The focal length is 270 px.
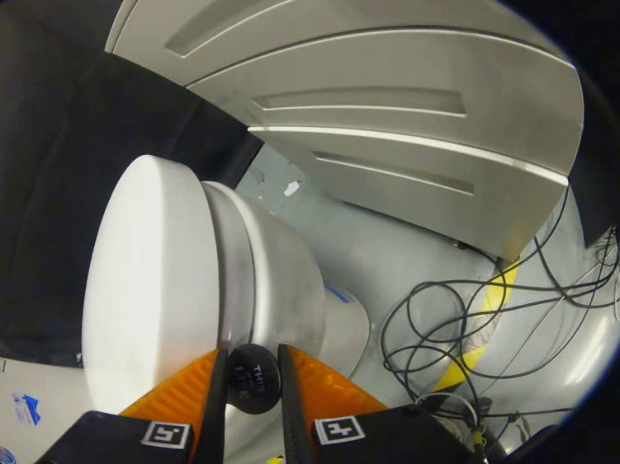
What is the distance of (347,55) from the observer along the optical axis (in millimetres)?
143

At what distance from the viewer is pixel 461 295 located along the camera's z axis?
16.17 inches

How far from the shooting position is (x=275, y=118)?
0.30 metres

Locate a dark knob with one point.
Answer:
(253, 385)

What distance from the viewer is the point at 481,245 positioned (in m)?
0.36

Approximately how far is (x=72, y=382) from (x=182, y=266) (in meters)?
0.44

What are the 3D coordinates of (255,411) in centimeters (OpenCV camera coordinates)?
(-2.2, 10.6, 10.8)

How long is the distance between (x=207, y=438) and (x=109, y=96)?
91.0 centimetres

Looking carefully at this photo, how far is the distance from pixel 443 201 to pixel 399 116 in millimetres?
152

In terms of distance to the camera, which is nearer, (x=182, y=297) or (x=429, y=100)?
(x=182, y=297)

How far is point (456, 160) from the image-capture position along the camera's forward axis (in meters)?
0.20

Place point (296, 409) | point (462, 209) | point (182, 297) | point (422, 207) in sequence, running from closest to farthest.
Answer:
point (296, 409), point (182, 297), point (462, 209), point (422, 207)

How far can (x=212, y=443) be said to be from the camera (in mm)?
54

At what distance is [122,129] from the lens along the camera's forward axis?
2.049ft

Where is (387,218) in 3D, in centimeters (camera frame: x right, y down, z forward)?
(16.2, -3.2, 54.6)

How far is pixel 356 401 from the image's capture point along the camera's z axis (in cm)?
8.6

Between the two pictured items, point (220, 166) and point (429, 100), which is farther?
point (220, 166)

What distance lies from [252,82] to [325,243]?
431mm
